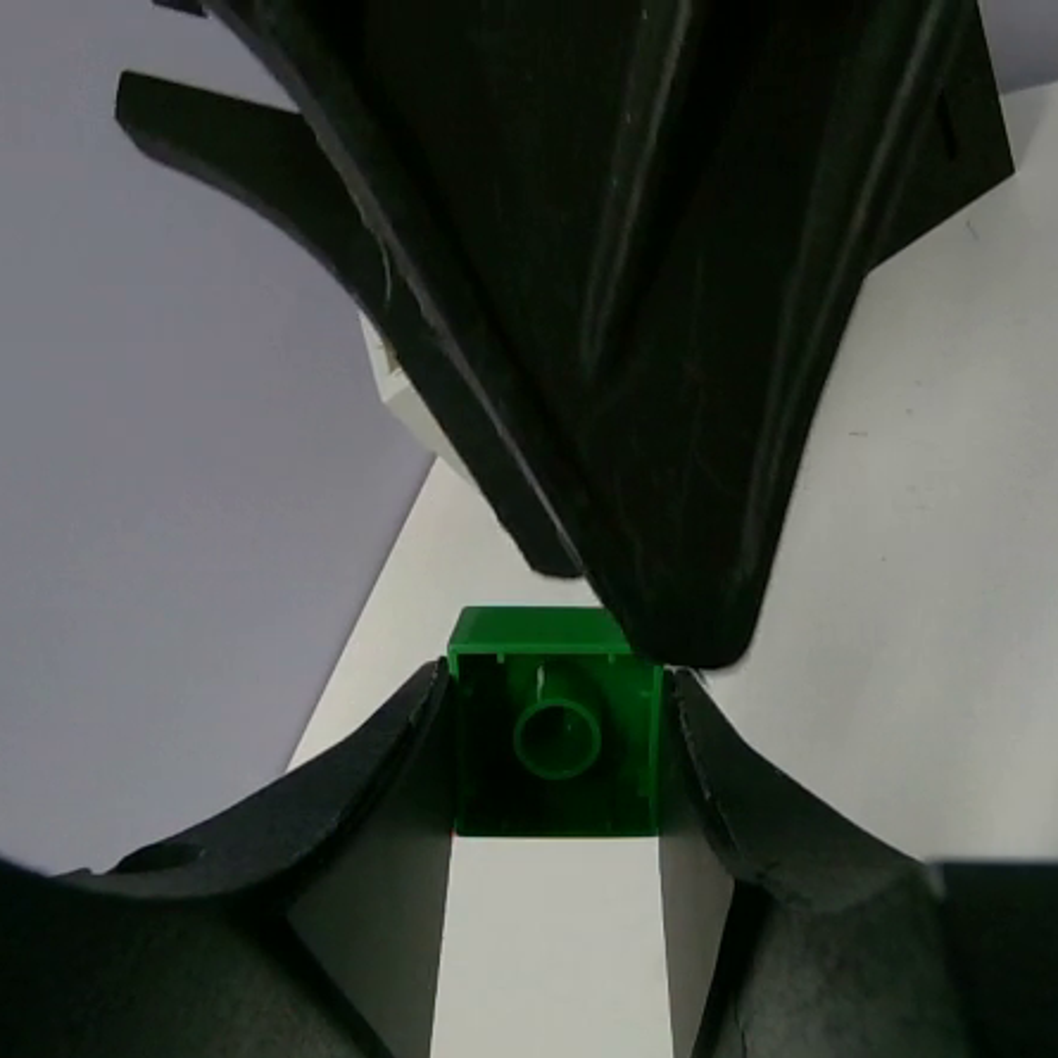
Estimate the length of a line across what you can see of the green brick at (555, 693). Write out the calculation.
Real span ≈ 3.4 cm
Edges: (555, 609), (555, 835)
Span in pixels = 835 - 609 = 226 px
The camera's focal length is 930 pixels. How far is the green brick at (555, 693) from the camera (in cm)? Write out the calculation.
Depth = focal length · real span / span in pixels = 930 · 3.4 / 226 = 14.0 cm
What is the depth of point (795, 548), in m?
0.491
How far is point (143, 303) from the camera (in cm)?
52.4
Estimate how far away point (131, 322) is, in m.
0.519
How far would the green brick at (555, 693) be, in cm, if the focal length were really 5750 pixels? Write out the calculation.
Depth = focal length · real span / span in pixels = 5750 · 3.4 / 226 = 86.5 cm
